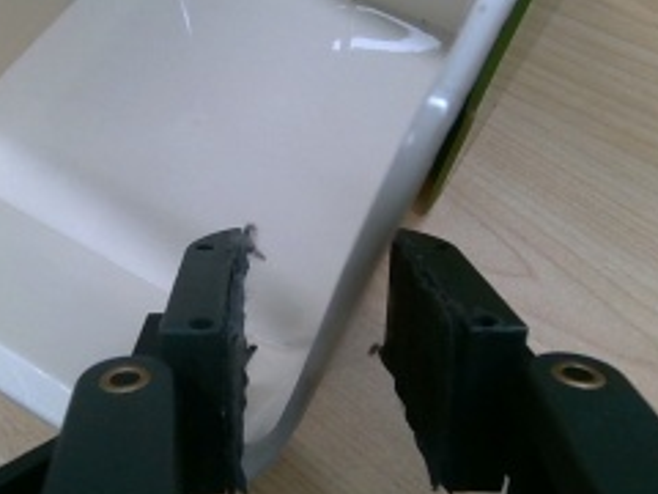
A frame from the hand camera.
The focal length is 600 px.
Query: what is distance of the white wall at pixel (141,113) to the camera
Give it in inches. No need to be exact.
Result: 7 inches
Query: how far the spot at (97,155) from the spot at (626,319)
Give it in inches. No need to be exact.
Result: 6 inches
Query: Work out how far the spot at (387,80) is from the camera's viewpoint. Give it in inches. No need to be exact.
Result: 7 inches
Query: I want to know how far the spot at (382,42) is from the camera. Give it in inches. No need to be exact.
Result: 8 inches
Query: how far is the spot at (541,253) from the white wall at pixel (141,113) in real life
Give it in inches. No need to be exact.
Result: 5 inches
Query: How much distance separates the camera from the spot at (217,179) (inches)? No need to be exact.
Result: 7 inches
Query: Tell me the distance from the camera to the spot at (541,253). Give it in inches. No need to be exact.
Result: 7 inches
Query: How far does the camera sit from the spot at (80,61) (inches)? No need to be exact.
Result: 7 inches
